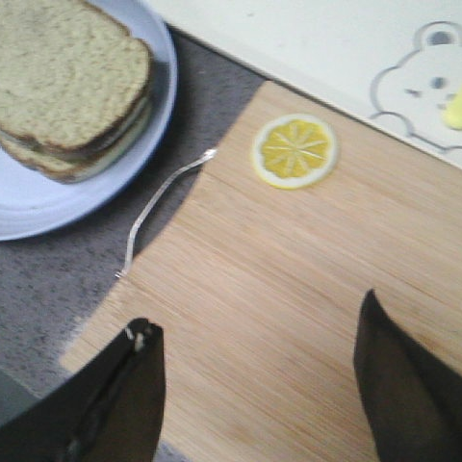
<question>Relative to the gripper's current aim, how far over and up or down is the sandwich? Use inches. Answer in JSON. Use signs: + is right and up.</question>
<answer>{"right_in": -5.4, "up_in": 2.0}</answer>
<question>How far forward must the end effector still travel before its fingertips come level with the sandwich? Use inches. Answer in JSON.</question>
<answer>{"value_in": 9.3}</answer>
